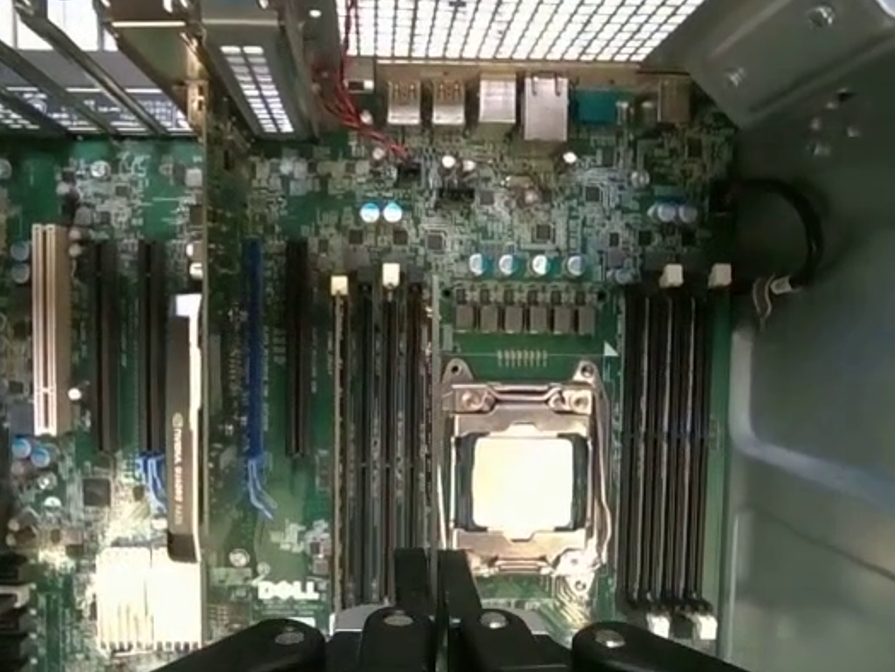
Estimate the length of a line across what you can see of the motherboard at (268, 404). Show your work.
True span ≈ 30.8 cm
Opposite edges: (8, 428), (727, 362)
Apparent span = √((727 - 8)² + (428 - 362)²) = 722 px
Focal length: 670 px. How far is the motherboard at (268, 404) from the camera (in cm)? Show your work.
Depth = focal length · true span / apparent span = 670 · 30.8 / 722 = 28.6 cm
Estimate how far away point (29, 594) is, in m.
0.29
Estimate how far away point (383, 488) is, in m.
0.29
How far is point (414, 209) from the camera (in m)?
0.28
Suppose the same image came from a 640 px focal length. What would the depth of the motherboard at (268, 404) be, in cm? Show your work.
Depth = focal length · true span / apparent span = 640 · 30.8 / 722 = 27.3 cm
